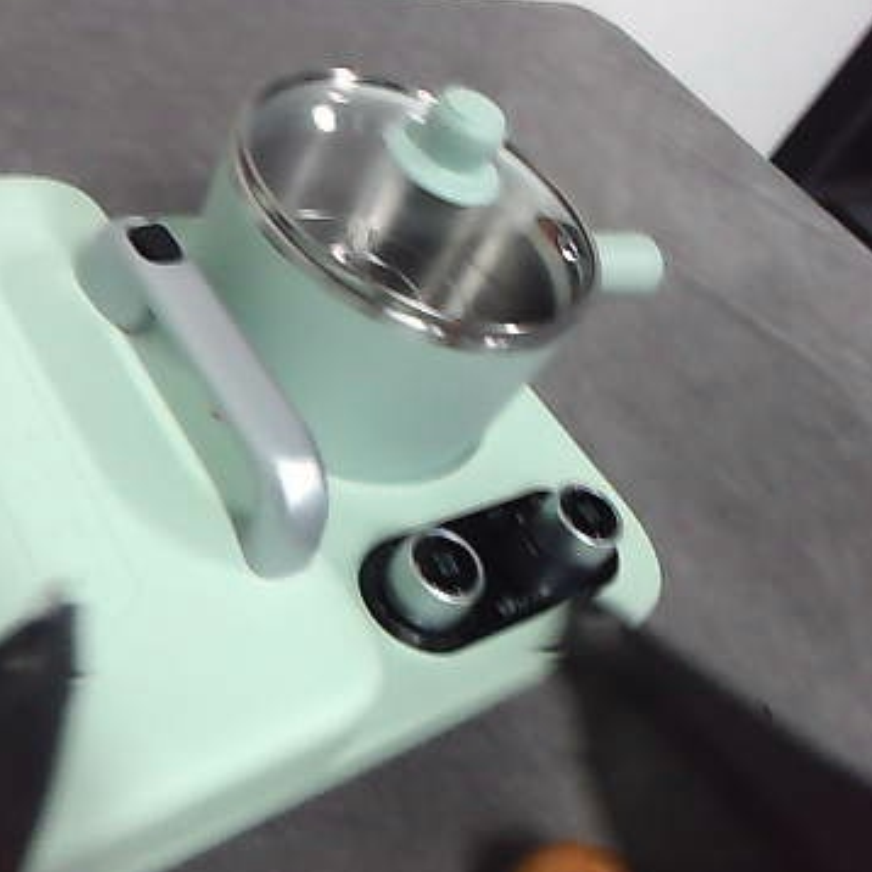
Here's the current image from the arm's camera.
* **distance, fingertips to the knob @ column 432, row 571:** 28.0 cm
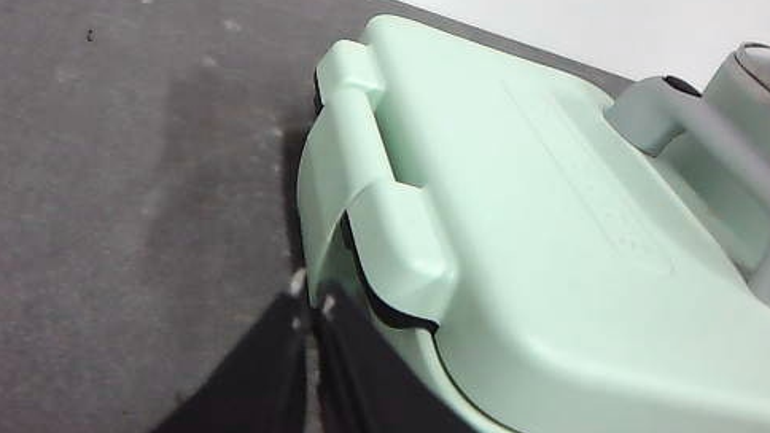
* **distance, fingertips to the lid @ column 598, row 322:** 14.7 cm
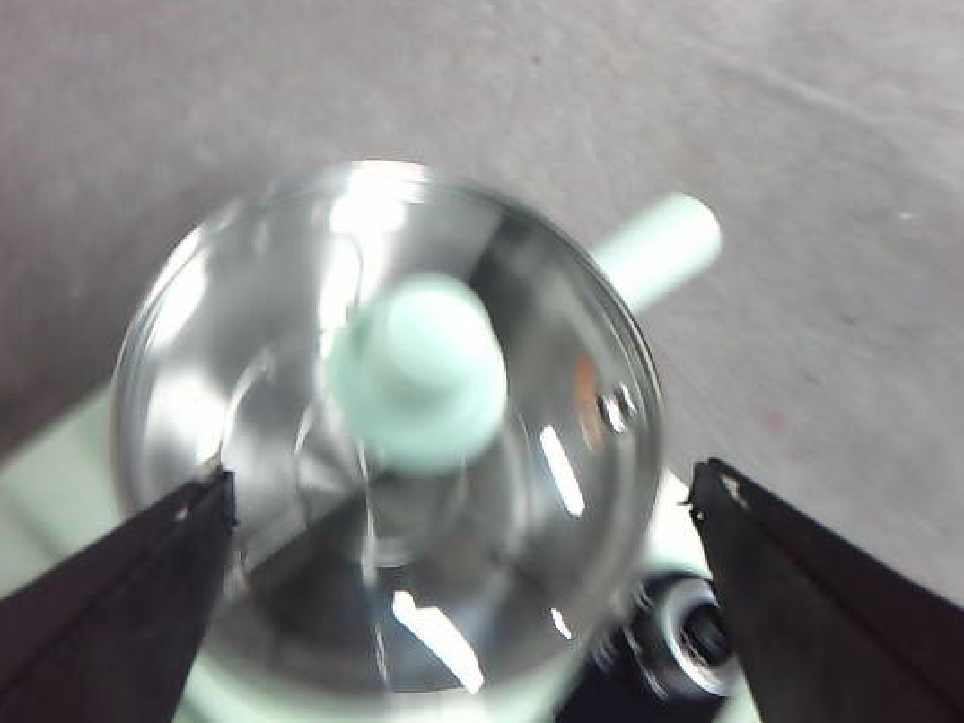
* **distance, fingertips to the lid:** 7.7 cm
